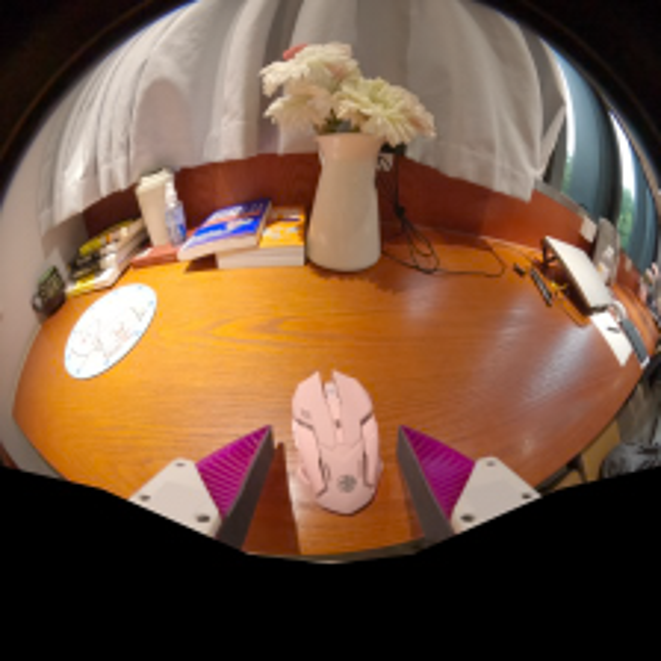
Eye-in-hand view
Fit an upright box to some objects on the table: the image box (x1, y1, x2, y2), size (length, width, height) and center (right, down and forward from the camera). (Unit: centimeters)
1. pink computer mouse: [292, 372, 384, 513], [11.6, 6.2, 4.1], [0.3, 8.7, 18.9] cm

